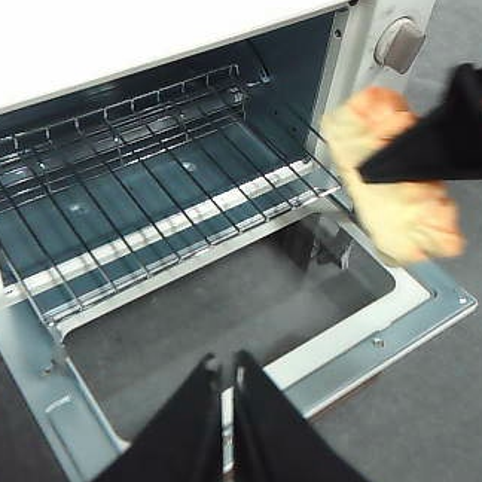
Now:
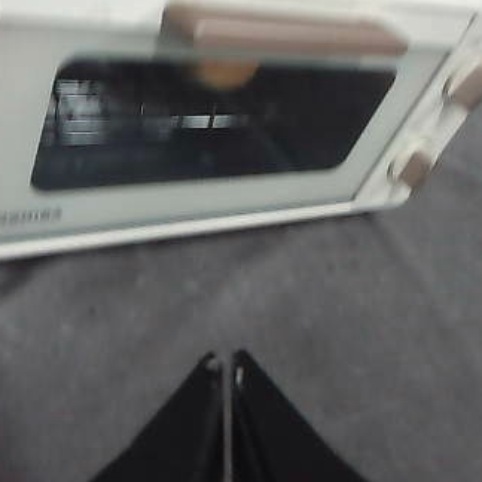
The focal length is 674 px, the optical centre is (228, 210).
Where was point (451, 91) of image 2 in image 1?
[382, 56]
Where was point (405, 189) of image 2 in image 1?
hidden
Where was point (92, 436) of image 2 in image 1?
hidden
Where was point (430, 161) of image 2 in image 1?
hidden
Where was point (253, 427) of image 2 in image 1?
on the gripper
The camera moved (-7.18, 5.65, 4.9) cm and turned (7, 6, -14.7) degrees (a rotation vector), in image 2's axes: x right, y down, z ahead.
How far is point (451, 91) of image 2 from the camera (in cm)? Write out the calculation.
In image 1: (382, 56)
Lens distortion: small
Corrected for the turn = (382, 56) rotated by (-7, -6, 14.7) degrees = (330, 175)
Disparity in x = 330 - 451 = -121 px
Pixels from centre = 330 - 228 = 102 px
Depth = (focal length × move right - pixels from centre × move ahead) / disparity = (674 × (-7.18) - 102 × 4.9) / (-121) = (-4839.32 - 499.8) / (-121) = -5339.12 / (-121) = 44.1 cm
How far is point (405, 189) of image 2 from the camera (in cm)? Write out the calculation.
In image 1: hidden, so can't triangulate
Depth ≈ 52.6 cm
